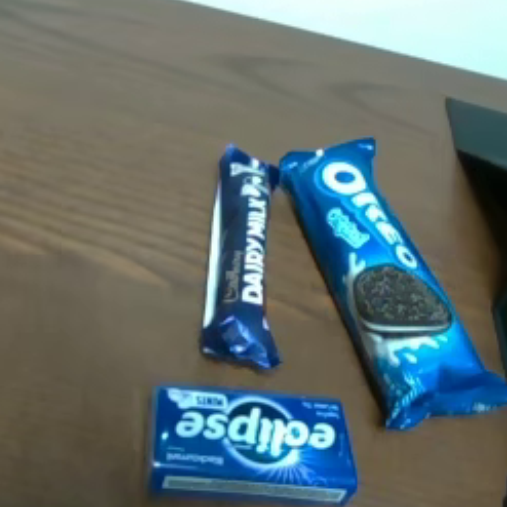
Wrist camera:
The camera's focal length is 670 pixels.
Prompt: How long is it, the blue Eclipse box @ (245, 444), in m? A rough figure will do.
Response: 0.07 m

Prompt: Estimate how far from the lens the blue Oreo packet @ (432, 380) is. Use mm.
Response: 270 mm

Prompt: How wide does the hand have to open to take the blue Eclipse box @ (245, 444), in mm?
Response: 39 mm

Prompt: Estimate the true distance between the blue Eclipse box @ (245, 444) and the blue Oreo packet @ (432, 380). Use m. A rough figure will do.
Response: 0.08 m

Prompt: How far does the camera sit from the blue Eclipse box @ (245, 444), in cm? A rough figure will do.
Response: 25 cm

